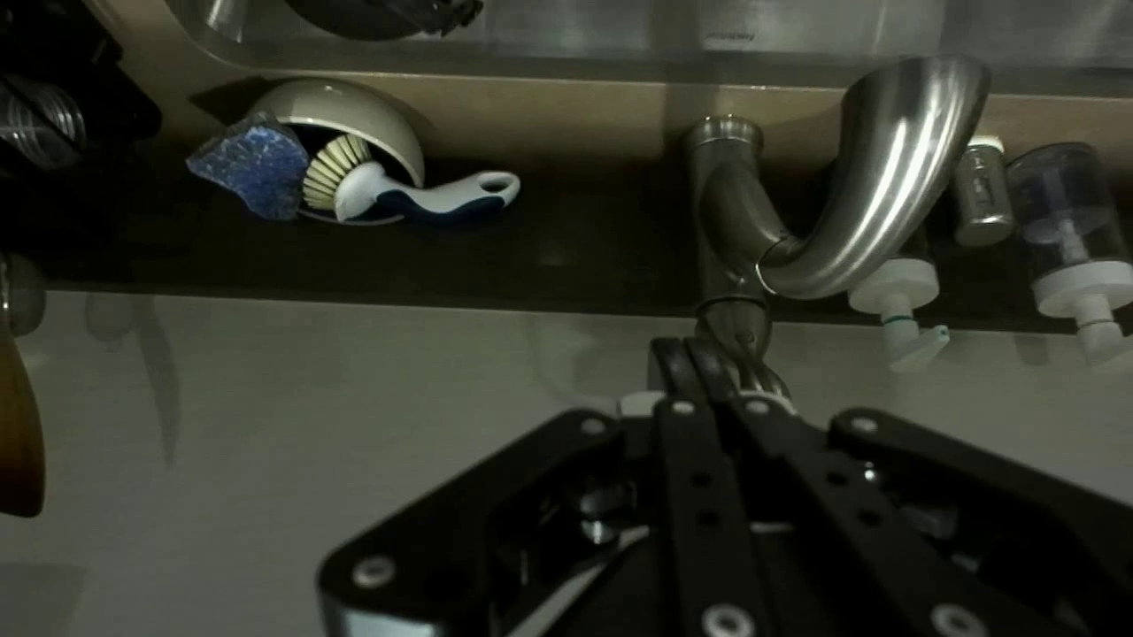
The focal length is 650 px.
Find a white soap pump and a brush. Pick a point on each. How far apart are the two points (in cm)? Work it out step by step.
White soap pump: at (898, 288), depth ≈ 44.8 cm
Brush: at (348, 184), depth ≈ 47.8 cm
Gap in the image plane ≈ 39.8 cm
Depth gap = 47.8 - 44.8 = 3.0 cm
Straight-line distance = √(gap in the image plane² + depth gap²) = √(39.8² + 3.0²) = 39.9 cm
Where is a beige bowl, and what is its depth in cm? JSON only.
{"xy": [332, 104], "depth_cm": 45.2}
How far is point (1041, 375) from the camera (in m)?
0.524
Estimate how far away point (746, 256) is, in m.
0.380
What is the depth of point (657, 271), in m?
0.536
